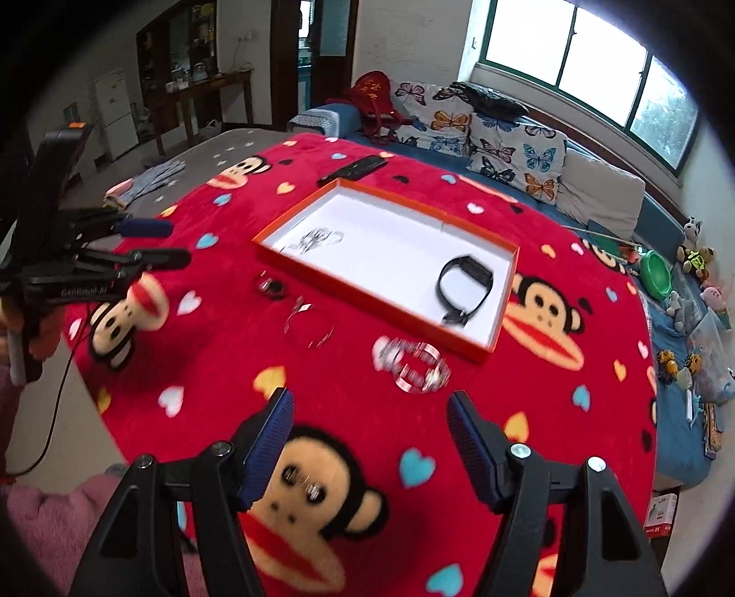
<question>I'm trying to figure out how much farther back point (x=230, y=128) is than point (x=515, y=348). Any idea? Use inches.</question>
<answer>80.3</answer>
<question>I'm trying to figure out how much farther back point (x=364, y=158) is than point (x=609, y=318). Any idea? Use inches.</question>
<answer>6.6</answer>
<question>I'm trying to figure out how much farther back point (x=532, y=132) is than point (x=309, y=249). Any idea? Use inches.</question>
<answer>31.8</answer>
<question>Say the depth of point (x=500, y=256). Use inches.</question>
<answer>14.3</answer>
